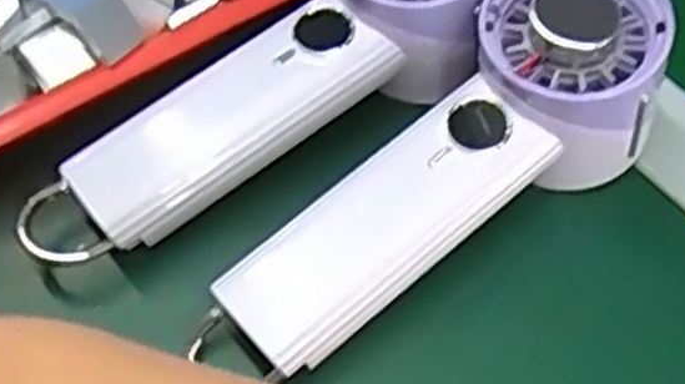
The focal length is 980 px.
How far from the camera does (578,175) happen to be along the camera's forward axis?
344 mm

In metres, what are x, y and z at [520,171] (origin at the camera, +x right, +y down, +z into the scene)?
(0.059, -0.007, 0.319)

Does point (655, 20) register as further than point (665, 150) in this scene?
No

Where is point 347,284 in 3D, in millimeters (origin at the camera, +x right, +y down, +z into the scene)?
(2, 29, 304)

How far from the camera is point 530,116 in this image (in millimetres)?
321

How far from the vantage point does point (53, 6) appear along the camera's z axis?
0.357 metres

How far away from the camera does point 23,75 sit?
0.362 meters

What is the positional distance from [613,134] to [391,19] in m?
0.087

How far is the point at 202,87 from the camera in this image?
348 mm

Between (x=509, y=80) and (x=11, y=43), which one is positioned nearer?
(x=509, y=80)

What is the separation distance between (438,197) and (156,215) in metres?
0.093

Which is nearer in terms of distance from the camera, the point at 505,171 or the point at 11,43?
the point at 505,171

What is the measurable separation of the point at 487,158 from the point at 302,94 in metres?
0.069

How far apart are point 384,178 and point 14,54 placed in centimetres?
14.3

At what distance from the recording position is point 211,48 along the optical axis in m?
0.355

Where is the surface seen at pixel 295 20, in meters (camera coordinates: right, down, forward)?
(-0.017, -0.062, 0.352)

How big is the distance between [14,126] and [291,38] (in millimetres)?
98

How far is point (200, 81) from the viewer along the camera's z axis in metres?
0.348

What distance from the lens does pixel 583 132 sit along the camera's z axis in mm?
323

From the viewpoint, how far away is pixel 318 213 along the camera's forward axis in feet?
1.047

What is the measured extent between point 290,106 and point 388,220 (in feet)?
0.188
